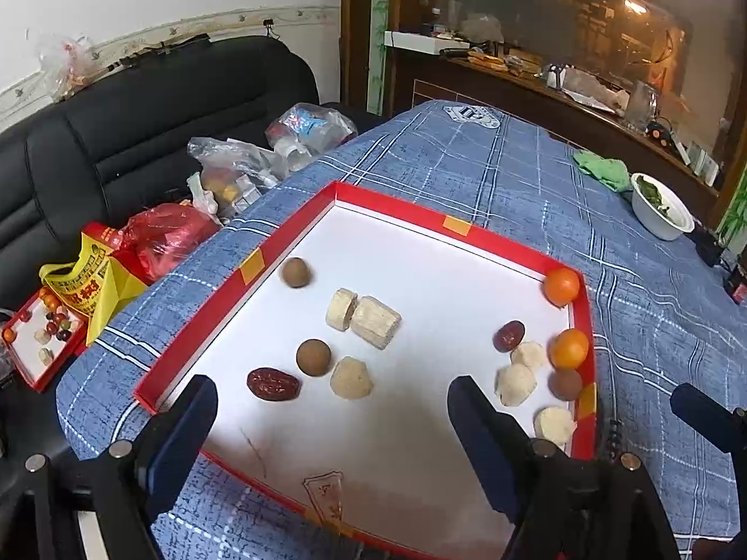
[request] how wide the brown round fruit at pixel (x=313, y=356) is? No need to be exact.
[reply] Approximately 0.02 m.
[request] Estimate the camera's range to the green cloth at pixel (x=611, y=173). No need to be exact.
[reply] 0.45 m from the camera.
[request] Which one is closer up, the blue plaid cloth at pixel (x=216, y=553) or the orange at pixel (x=569, y=348)?
[reply] That's the blue plaid cloth.
